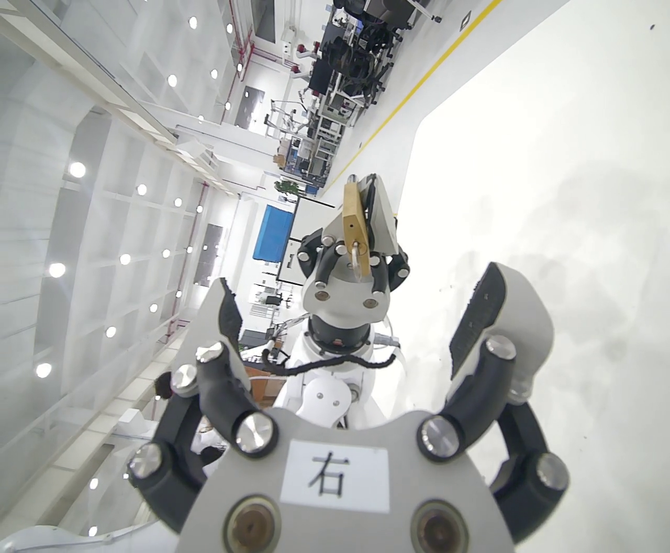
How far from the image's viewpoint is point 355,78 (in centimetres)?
383.4

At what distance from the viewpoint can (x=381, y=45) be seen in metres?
3.808

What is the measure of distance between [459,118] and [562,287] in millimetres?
333

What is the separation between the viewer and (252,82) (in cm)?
593.1

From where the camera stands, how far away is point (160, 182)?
5.047m

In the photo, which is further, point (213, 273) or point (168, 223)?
point (213, 273)

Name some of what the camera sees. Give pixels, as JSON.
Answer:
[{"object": "brass padlock", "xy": [354, 217]}]

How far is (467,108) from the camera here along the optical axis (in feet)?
1.324

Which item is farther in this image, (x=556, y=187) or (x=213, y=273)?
(x=213, y=273)

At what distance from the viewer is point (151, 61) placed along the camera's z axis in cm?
374.7

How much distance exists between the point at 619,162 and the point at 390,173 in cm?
275.5

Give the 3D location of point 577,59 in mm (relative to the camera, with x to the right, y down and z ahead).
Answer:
(236, -205, 237)

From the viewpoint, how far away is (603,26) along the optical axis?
212mm

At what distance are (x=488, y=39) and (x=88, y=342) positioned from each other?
6.754 meters

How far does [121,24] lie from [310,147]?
342.7 cm

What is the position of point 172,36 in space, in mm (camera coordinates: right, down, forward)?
(-2924, -3831, 3945)

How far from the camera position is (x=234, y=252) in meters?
6.157

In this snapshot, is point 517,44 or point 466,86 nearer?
point 517,44
